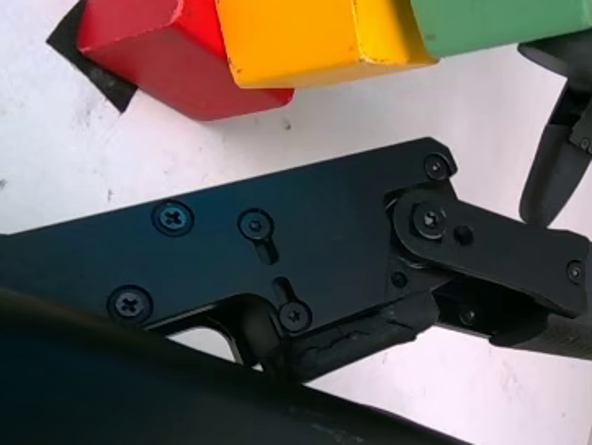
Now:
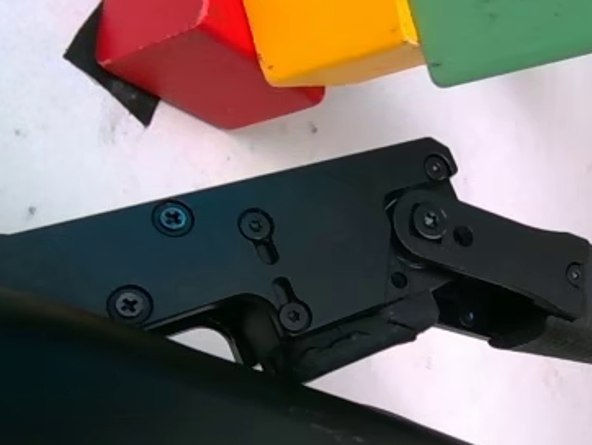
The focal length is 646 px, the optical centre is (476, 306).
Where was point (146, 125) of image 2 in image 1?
[121, 111]
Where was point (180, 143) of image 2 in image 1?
[154, 130]
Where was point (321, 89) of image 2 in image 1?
[290, 91]
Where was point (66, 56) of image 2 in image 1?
[48, 41]
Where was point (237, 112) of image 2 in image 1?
[211, 105]
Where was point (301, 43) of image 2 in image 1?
[268, 50]
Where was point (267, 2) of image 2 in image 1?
[239, 9]
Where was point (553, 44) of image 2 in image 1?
moved
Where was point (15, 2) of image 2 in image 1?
out of view
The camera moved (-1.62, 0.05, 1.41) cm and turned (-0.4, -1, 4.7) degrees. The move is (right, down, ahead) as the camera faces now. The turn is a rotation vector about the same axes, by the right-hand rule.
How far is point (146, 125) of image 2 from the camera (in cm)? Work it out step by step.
In image 1: (121, 111)
Lens distortion: small
Without the rotation = (121, 111) rotated by (0.4, 1, -4.7) degrees = (120, 137)
Disparity in x = 120 - 146 = -26 px
Pixels from centre = 120 - 476 = -356 px
Depth = (focal length × move right - pixels from centre × move ahead) / disparity = (646 × (-1.62) - (-356) × 1.41) / (-26) = (-1046.52 - (-501.96)) / (-26) = -544.56 / (-26) = 20.9 cm
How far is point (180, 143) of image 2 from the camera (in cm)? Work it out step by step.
In image 1: (154, 130)
Lens distortion: small
Without the rotation = (154, 130) rotated by (0.4, 1, -4.7) degrees = (154, 153)
Disparity in x = 154 - 180 = -26 px
Pixels from centre = 154 - 476 = -322 px
Depth = (focal length × move right - pixels from centre × move ahead) / disparity = (646 × (-1.62) - (-322) × 1.41) / (-26) = (-1046.52 - (-454.02)) / (-26) = -592.5 / (-26) = 22.8 cm
